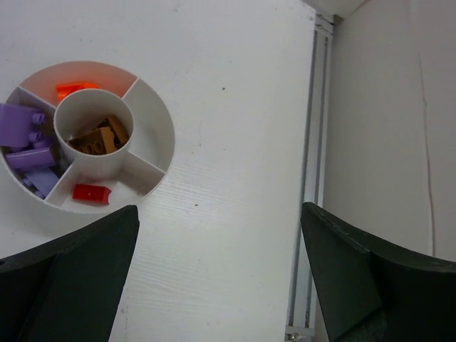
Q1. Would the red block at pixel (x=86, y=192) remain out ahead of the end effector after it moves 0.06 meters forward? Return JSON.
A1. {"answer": true}

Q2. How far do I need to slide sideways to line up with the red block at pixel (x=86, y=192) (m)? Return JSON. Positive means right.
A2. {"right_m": -0.142}

